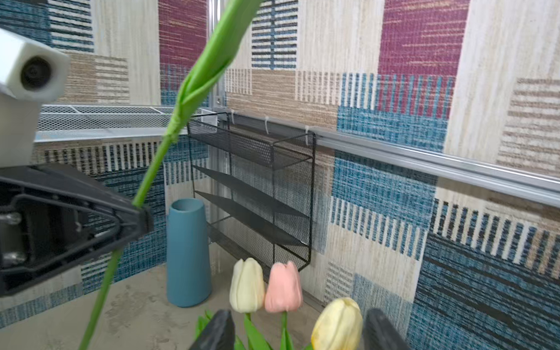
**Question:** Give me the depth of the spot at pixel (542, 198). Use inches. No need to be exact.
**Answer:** 13 in

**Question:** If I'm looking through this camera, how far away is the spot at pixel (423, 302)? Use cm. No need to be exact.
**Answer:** 52 cm

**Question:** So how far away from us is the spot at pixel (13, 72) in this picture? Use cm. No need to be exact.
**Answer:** 16 cm

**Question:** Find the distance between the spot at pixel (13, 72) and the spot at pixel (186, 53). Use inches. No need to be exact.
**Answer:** 27 in

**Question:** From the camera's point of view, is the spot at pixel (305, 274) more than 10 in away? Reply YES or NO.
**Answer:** YES

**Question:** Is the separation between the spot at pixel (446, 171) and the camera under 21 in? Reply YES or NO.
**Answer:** YES

